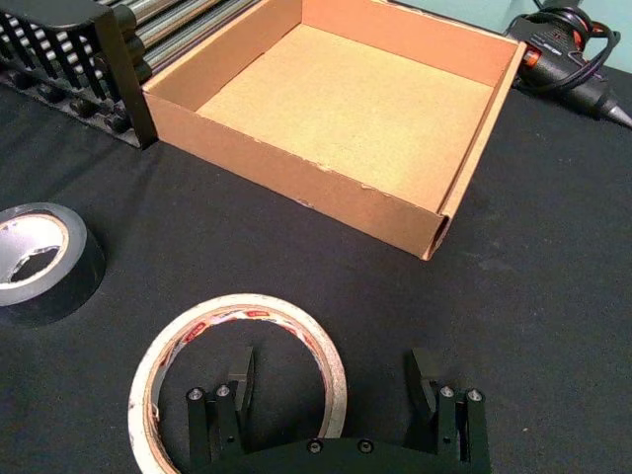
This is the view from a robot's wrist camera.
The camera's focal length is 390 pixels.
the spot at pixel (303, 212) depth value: 234 millimeters
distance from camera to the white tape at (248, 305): 192 millimeters
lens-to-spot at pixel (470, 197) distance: 249 millimeters
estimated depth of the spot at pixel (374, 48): 344 millimeters
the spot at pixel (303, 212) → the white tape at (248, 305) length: 70 millimeters
